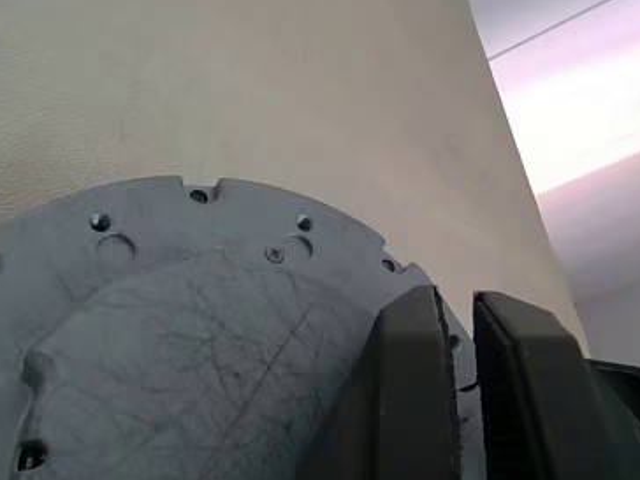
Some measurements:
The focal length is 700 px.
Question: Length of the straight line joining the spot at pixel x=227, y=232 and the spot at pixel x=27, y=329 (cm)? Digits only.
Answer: 3.1

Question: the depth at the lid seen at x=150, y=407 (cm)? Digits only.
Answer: 8.2

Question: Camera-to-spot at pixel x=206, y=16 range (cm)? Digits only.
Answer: 24.8

